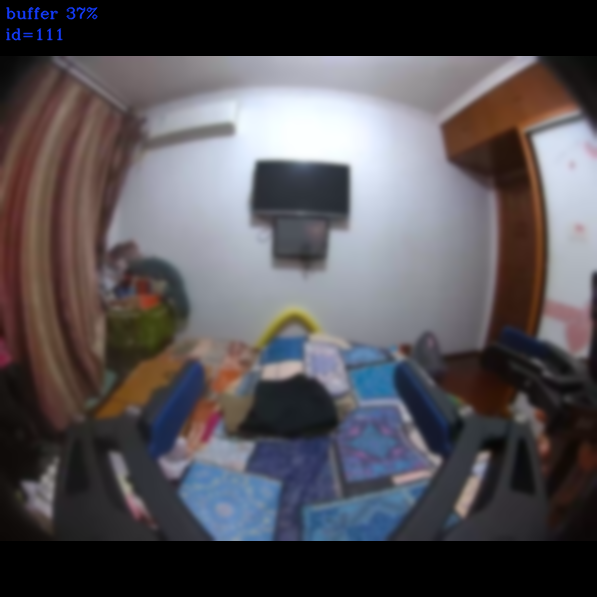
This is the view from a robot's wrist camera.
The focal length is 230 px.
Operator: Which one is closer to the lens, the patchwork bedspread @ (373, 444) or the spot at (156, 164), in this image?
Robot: patchwork bedspread @ (373, 444)
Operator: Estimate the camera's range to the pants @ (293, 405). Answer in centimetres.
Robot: 55.7
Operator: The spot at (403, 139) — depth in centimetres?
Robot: 156.8
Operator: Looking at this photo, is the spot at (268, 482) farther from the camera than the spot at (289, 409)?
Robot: no
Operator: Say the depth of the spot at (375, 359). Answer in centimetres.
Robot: 91.6
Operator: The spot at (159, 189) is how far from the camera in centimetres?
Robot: 155.7
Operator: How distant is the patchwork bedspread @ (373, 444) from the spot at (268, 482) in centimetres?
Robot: 25.3
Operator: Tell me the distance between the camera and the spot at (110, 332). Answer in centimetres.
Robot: 123.8
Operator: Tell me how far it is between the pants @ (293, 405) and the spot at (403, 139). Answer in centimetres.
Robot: 222.4
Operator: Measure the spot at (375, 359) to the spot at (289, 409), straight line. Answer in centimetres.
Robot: 51.4
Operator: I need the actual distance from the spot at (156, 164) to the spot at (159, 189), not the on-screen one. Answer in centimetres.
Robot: 27.3
